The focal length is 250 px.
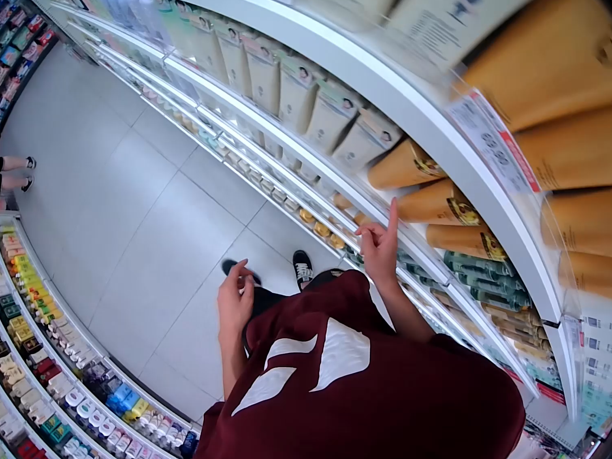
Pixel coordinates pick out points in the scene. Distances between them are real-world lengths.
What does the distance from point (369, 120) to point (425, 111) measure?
0.130m

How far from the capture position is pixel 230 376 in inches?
15.78

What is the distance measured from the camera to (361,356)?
0.257 m

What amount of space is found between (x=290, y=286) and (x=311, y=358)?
1.207m

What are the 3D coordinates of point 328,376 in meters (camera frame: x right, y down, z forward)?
(0.026, 0.166, 0.245)

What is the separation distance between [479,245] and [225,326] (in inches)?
18.76

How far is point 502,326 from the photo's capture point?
20.02 inches

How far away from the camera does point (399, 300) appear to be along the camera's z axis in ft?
1.379

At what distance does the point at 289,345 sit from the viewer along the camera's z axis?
0.365 m

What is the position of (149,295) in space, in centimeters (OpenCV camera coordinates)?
(-104.0, 44.1, 137.8)

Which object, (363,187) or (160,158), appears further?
(160,158)

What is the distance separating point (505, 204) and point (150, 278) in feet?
5.669

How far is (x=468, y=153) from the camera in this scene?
0.164 metres

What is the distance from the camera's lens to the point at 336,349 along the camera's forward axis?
0.939ft

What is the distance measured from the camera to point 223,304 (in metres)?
0.445

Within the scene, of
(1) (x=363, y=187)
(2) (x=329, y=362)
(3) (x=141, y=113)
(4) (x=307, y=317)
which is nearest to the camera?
(2) (x=329, y=362)

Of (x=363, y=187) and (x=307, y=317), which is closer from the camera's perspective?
(x=307, y=317)

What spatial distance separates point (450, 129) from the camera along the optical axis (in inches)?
6.37

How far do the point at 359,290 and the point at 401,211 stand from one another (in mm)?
218

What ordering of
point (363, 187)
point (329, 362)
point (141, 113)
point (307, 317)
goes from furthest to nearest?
1. point (141, 113)
2. point (363, 187)
3. point (307, 317)
4. point (329, 362)

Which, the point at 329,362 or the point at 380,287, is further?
the point at 380,287

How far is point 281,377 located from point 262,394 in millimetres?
33

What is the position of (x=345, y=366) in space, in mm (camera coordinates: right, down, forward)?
(45, 155, 248)
